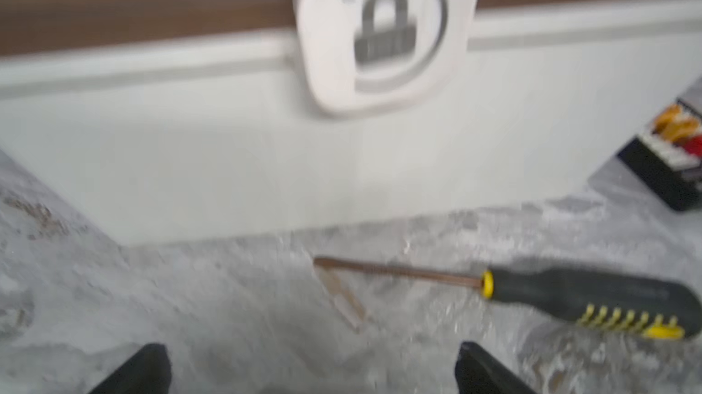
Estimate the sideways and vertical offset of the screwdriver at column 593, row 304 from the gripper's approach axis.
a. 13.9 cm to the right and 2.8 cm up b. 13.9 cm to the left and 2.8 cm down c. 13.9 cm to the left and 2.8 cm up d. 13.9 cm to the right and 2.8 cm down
d. 13.9 cm to the right and 2.8 cm down
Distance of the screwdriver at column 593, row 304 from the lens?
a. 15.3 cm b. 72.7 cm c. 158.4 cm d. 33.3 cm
a. 15.3 cm
